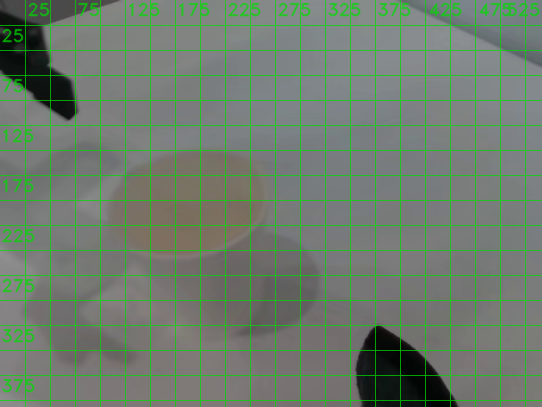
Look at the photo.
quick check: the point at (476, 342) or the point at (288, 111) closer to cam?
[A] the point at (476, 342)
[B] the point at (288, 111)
[A]
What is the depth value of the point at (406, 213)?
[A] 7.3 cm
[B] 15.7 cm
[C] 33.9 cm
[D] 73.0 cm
[C]
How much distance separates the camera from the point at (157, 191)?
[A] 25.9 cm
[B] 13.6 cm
[A]
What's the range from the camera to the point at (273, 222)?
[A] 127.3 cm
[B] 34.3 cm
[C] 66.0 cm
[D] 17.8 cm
[B]
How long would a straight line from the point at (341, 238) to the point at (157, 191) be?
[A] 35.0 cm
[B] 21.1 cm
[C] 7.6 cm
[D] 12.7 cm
[D]
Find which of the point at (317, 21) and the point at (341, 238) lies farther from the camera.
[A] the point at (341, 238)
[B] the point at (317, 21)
[B]
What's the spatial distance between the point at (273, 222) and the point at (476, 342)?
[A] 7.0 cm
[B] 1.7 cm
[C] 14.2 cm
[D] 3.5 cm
[C]
